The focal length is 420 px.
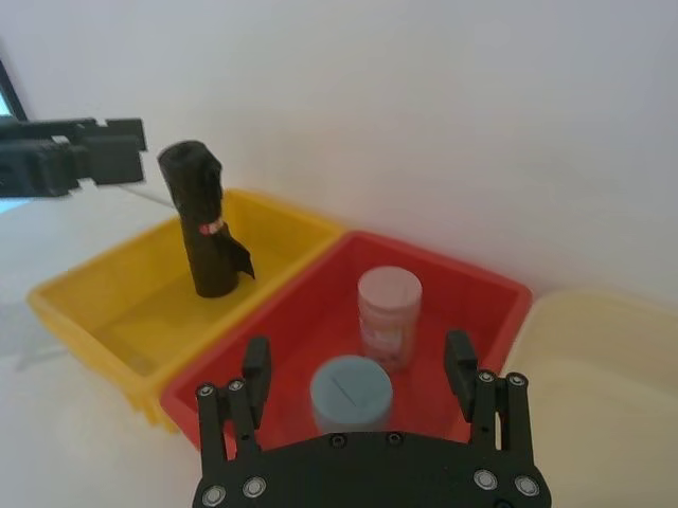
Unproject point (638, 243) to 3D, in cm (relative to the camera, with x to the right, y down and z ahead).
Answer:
(22.4, -0.8, 31.1)

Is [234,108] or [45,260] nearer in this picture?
[234,108]

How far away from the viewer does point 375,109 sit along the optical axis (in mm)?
370

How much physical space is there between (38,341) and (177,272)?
14.4 centimetres

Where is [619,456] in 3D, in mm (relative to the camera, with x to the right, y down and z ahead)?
(201, 147, 297)

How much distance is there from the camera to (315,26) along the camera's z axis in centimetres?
35.8

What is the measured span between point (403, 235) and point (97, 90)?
0.488 m

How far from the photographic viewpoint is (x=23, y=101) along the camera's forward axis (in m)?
0.733

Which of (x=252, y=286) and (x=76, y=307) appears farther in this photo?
(x=252, y=286)

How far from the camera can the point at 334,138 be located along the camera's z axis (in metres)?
0.410

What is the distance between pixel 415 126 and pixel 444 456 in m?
0.303

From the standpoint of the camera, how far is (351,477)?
0.101 m

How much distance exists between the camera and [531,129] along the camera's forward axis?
30.9 centimetres

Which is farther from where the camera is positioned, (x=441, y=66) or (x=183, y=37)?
(x=183, y=37)

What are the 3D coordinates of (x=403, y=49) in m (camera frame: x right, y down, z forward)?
(0.049, -0.163, 0.329)

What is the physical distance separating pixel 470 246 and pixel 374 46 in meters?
0.196

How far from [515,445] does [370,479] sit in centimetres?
5.1

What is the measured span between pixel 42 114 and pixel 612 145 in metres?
0.849

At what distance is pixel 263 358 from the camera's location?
0.161 meters

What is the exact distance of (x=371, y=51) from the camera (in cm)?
34.3

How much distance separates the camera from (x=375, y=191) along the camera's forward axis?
417 mm

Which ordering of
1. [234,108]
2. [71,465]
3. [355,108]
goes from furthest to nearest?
[234,108] → [355,108] → [71,465]

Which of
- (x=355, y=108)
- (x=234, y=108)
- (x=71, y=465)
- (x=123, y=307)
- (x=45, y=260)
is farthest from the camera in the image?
(x=45, y=260)
